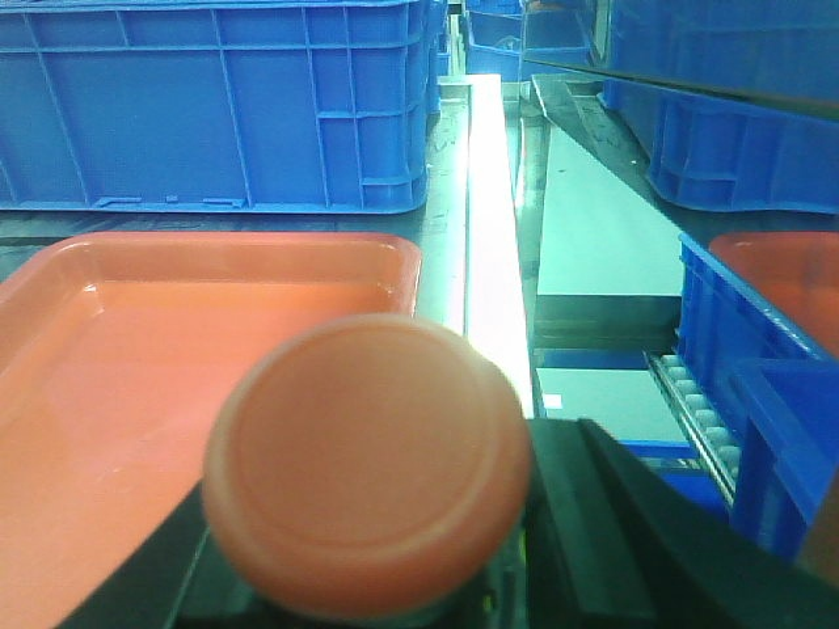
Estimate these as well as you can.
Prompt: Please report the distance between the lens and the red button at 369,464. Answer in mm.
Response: Roughly 74mm.

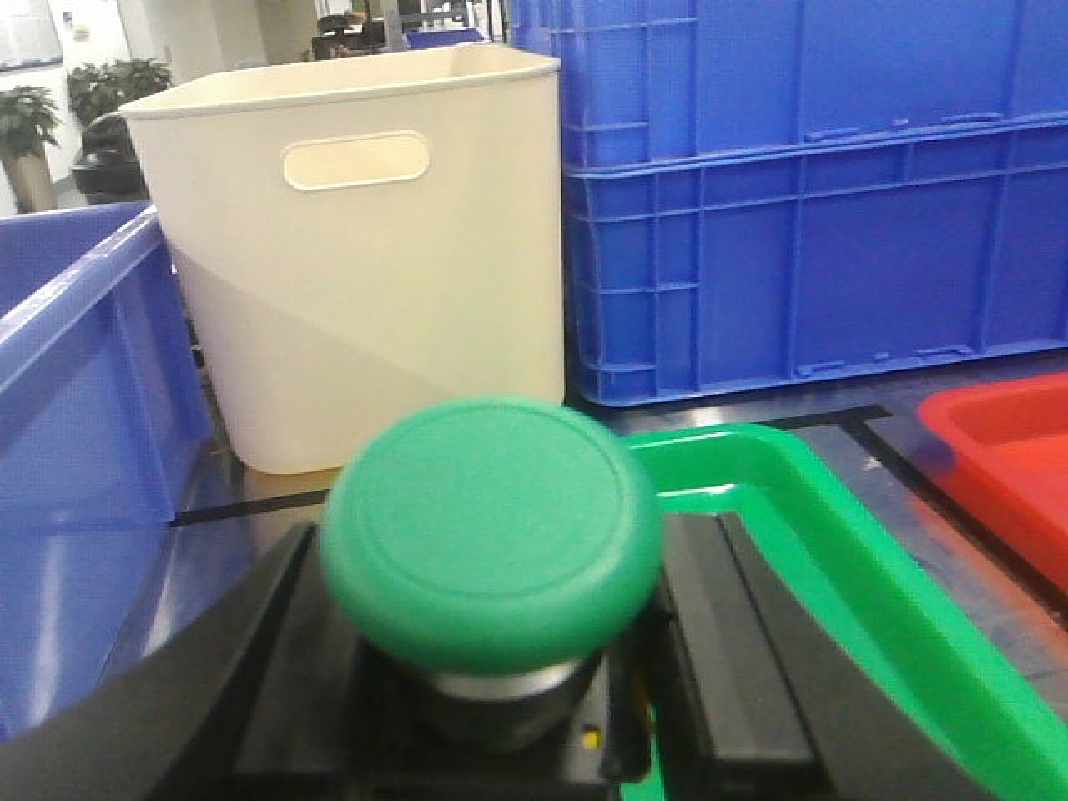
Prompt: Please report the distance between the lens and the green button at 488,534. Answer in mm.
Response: Roughly 83mm.

